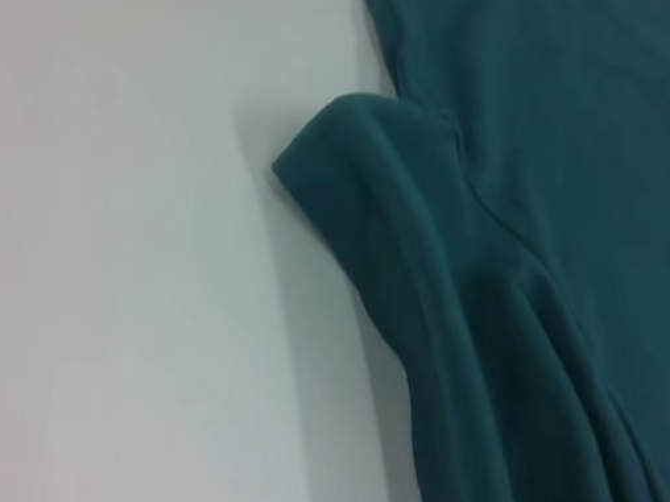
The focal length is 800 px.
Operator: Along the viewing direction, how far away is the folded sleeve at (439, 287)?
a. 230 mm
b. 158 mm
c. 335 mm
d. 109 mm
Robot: a
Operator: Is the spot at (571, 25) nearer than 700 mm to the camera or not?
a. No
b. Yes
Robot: b
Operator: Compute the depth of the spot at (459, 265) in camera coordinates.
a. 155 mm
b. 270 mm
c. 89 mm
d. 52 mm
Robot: b
